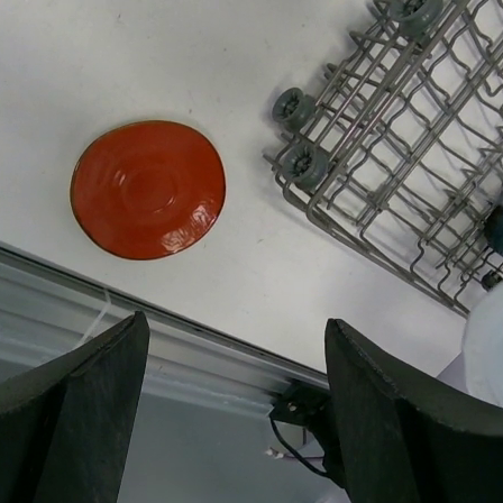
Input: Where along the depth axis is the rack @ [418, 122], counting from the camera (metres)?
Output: Approximately 0.44 m.
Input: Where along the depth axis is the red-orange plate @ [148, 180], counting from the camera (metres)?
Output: Approximately 0.34 m.
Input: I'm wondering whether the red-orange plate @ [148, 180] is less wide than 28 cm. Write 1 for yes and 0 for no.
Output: 1
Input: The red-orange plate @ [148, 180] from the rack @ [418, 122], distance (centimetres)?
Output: Approximately 28 cm.
